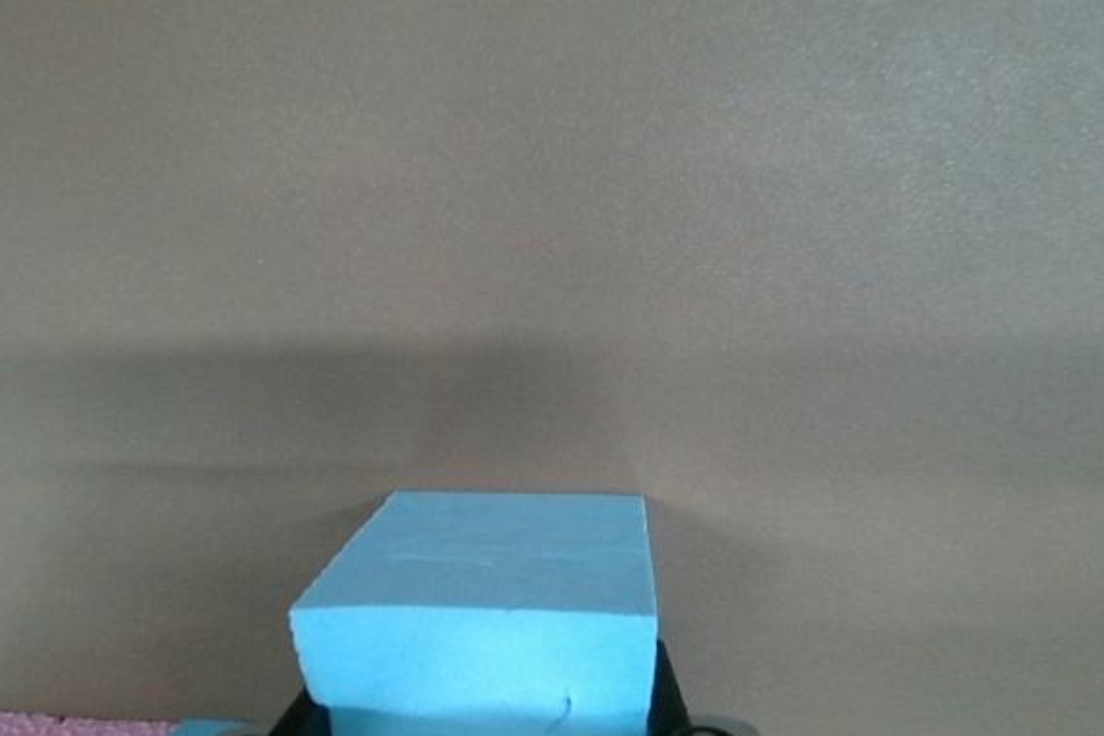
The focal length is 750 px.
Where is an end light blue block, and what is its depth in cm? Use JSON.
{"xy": [475, 640], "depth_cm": 12.0}
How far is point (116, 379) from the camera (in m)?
0.181
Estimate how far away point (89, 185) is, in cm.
17.3
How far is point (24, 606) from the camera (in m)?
0.196
